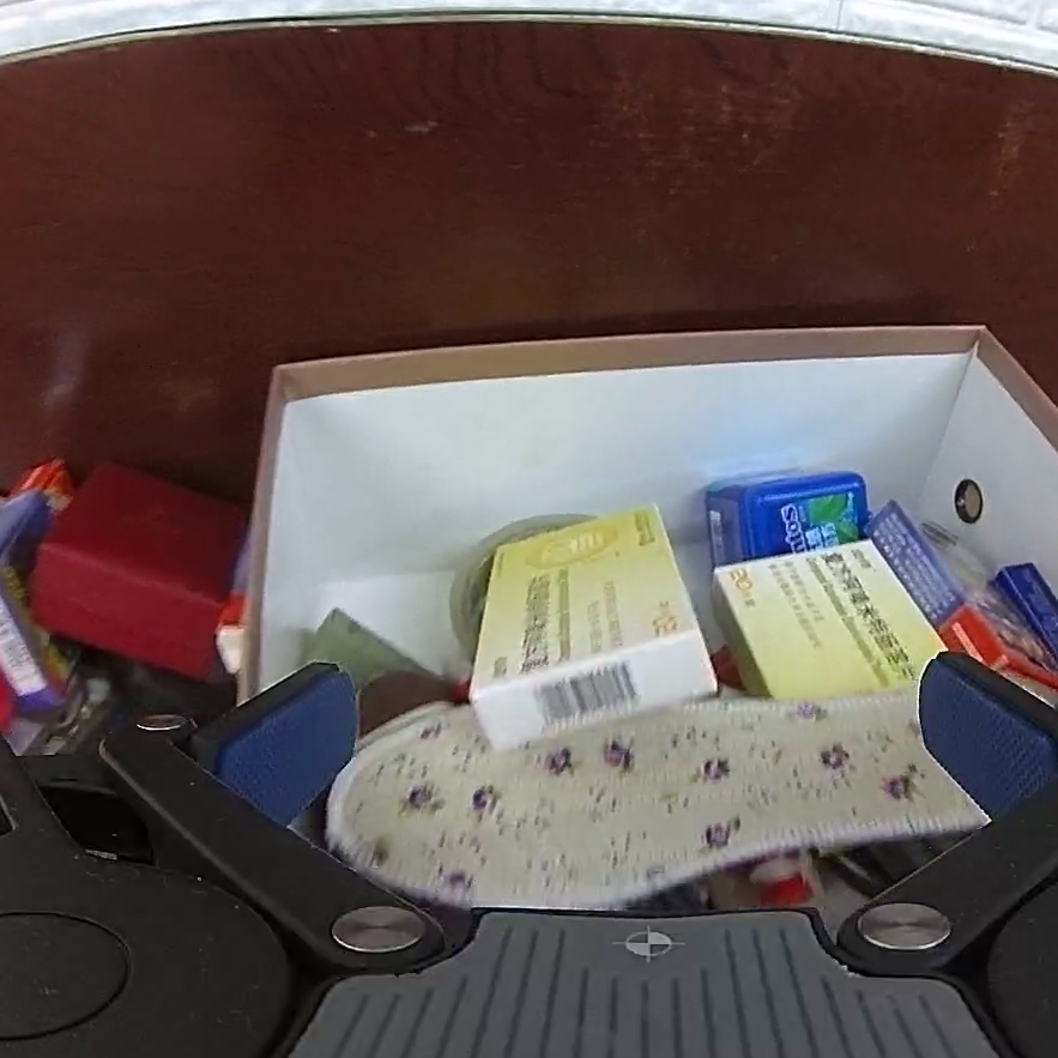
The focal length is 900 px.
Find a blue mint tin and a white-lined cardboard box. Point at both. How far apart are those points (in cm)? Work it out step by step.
Blue mint tin: at (786, 511), depth ≈ 35.0 cm
White-lined cardboard box: at (1002, 421), depth ≈ 36.9 cm
Difference in the image plane ≈ 10.7 cm
Depth difference = 36.9 - 35.0 = 1.9 cm
Straight-line distance = √(difference in the image plane² + depth difference²) = √(10.7² + 1.9²) = 10.9 cm
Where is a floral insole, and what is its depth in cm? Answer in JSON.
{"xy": [654, 780], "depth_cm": 24.3}
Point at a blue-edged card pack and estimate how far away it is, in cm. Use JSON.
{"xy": [7, 600], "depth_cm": 24.1}
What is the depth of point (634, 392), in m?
0.354
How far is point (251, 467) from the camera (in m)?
0.336
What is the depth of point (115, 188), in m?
0.257
